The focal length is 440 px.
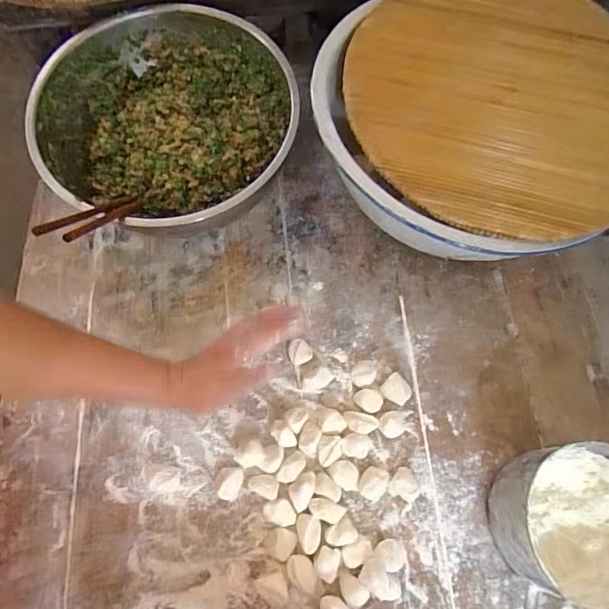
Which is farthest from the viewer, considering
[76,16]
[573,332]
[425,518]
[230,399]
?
[76,16]

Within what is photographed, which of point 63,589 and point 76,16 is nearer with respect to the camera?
point 63,589

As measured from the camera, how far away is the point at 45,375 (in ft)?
1.19

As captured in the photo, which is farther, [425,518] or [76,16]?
[76,16]

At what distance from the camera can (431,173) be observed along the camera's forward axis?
0.46 m

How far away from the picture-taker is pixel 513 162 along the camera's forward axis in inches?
18.30

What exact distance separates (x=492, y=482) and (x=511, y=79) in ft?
1.47

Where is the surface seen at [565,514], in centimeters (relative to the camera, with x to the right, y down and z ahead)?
(25.8, 20.8, 42.6)

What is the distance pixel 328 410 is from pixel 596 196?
35.6cm

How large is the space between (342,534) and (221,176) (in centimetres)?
43.2

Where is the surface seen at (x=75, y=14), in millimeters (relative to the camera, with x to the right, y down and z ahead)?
(-297, -376, 596)

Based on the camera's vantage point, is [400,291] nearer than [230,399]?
No

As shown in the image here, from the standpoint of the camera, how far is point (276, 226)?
1.958ft

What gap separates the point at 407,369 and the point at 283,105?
37.1 centimetres

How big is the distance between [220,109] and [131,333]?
1.027 ft

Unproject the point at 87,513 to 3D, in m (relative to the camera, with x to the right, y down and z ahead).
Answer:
(-0.231, 0.223, 0.469)

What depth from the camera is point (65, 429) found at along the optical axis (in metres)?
0.50

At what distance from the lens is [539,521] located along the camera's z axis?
409 mm

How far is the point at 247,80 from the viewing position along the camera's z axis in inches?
24.00

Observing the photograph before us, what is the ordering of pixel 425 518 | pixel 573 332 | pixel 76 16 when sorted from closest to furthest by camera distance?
pixel 425 518, pixel 573 332, pixel 76 16

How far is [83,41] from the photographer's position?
56.6cm

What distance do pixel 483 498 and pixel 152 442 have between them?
0.37m

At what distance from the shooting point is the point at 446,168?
46.2 cm
